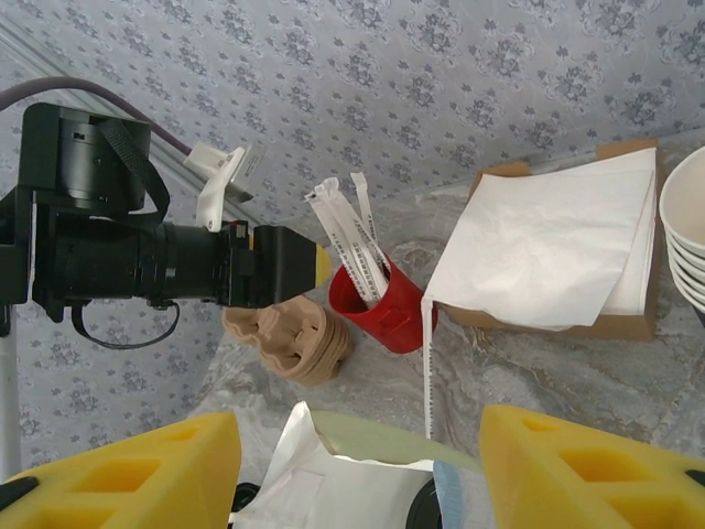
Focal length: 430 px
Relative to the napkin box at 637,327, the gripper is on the left.
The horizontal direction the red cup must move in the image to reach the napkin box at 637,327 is right.
